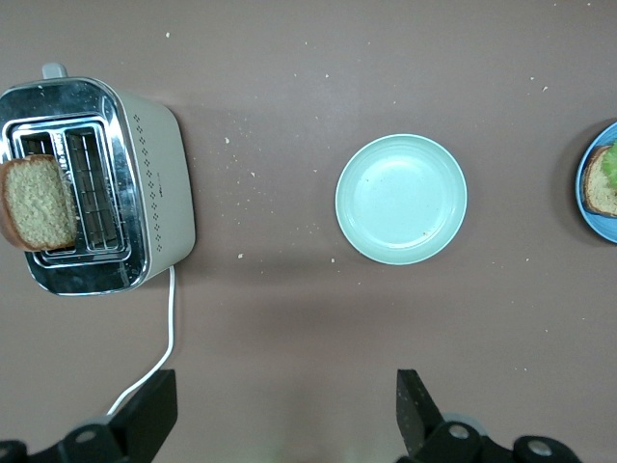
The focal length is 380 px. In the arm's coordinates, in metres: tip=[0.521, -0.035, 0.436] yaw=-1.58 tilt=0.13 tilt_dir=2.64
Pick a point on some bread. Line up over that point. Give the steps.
Bread: at (37, 207)
Where the gripper would land: (322, 218)
Gap right in the picture ≈ -0.306 m
Gap up in the picture ≈ 0.048 m
Picture right, in the arm's axes = (cos(yaw), sin(yaw)) = (cos(-1.58), sin(-1.58)) = (-0.009, -1.000)
Picture up, in the arm's axes = (-sin(yaw), cos(yaw)) = (1.000, -0.009)
Move = gap right * picture right + gap up * picture up = -0.306 * (-0.009, -1.000) + 0.048 * (1.000, -0.009) = (0.051, 0.306) m
New position = tip + move = (0.521, -0.035) + (0.051, 0.306) = (0.572, 0.271) m
Distance to move = sqrt(0.051^2 + 0.306^2) = 0.310 m
Already lined up (within 0.02 m)? 0.310 >= 0.02, so no
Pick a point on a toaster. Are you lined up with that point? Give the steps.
Toaster: at (114, 142)
Where the gripper would land: (322, 218)
Gap right in the picture ≈ -0.223 m
Gap up in the picture ≈ 0.117 m
Picture right, in the arm's axes = (cos(yaw), sin(yaw)) = (cos(-1.58), sin(-1.58)) = (-0.009, -1.000)
Picture up, in the arm's axes = (-sin(yaw), cos(yaw)) = (1.000, -0.009)
Move = gap right * picture right + gap up * picture up = -0.223 * (-0.009, -1.000) + 0.117 * (1.000, -0.009) = (0.119, 0.222) m
New position = tip + move = (0.521, -0.035) + (0.119, 0.222) = (0.640, 0.187) m
Distance to move = sqrt(0.119^2 + 0.222^2) = 0.252 m
Lined up (within 0.02 m)? 0.252 >= 0.02, so no
